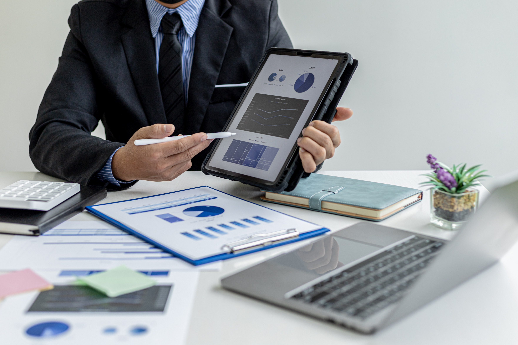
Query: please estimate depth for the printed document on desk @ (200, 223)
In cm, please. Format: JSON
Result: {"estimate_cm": 80.1}
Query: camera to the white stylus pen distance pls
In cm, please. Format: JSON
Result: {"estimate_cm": 95.6}
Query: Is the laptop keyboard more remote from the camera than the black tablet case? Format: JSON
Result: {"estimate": false}
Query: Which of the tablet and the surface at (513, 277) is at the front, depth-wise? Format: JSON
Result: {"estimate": "surface at (513, 277)"}
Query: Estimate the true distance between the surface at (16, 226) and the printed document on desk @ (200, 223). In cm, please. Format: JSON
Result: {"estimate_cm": 25.8}
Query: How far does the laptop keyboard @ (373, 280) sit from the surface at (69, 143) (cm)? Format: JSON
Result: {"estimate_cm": 68.0}
